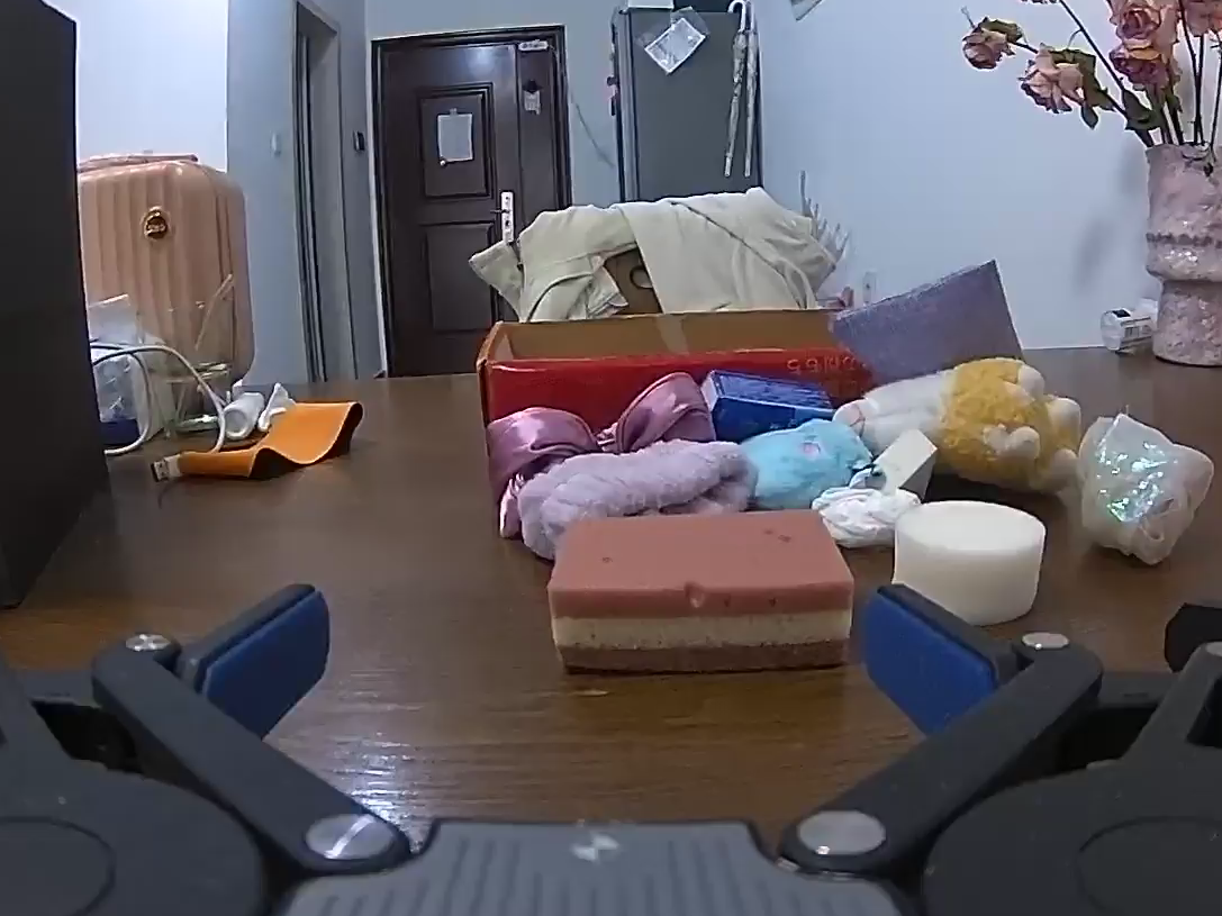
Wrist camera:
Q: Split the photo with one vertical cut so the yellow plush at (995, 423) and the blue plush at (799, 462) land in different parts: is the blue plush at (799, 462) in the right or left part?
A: left
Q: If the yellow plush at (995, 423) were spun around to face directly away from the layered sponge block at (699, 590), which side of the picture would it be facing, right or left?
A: right
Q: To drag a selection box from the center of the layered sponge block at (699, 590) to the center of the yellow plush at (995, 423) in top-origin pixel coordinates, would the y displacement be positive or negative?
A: negative
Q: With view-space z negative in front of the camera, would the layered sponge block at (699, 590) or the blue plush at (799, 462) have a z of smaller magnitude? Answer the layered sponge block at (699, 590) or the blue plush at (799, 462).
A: the layered sponge block
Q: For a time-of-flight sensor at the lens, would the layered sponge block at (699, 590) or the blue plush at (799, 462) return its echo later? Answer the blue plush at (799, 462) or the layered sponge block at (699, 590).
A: the blue plush
